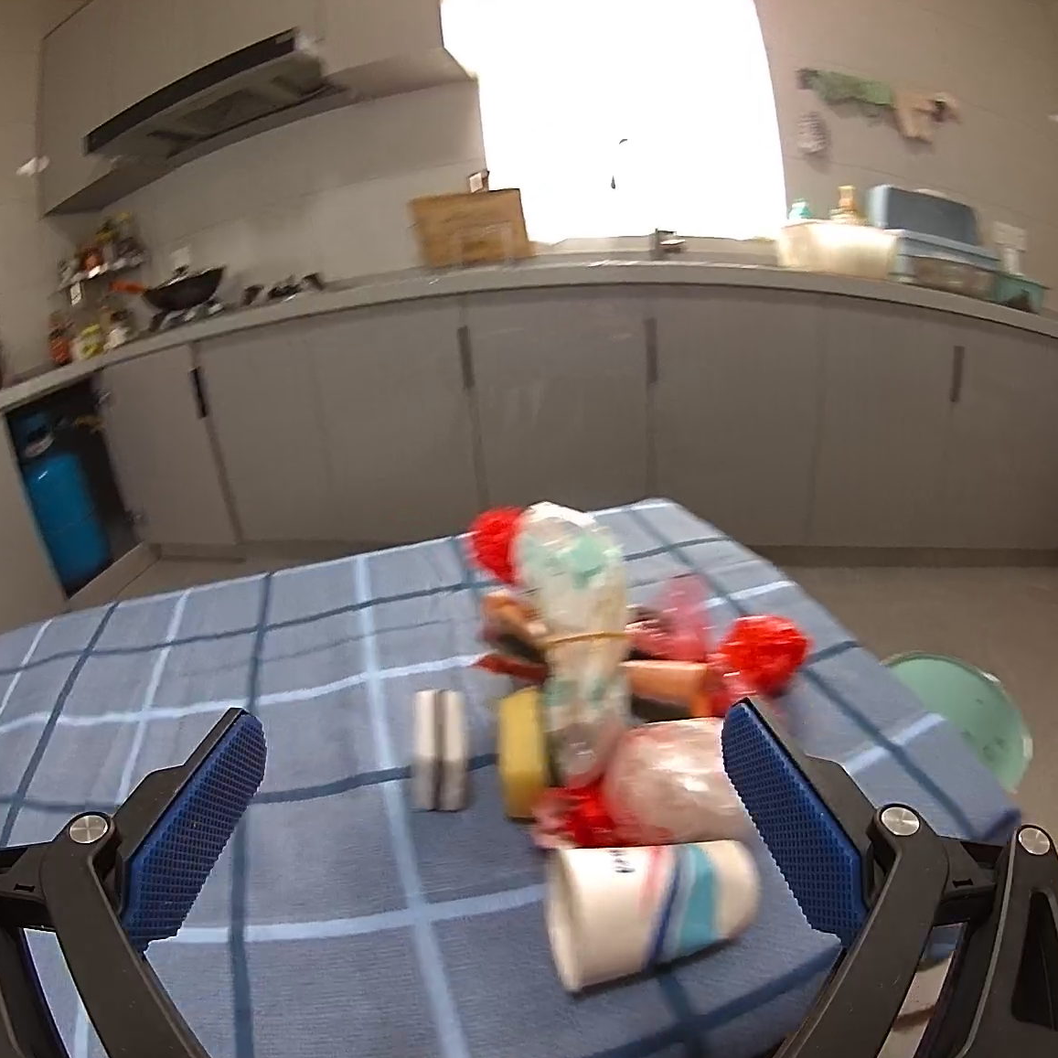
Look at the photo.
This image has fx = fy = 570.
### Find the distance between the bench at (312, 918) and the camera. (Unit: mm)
248

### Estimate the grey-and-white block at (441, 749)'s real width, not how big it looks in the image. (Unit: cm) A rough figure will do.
3

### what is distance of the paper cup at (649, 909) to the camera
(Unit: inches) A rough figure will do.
8

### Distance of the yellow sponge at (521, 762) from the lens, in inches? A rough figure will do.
11

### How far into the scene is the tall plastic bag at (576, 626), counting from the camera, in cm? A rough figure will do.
31

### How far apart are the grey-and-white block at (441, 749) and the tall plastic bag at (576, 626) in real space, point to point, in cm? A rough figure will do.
10

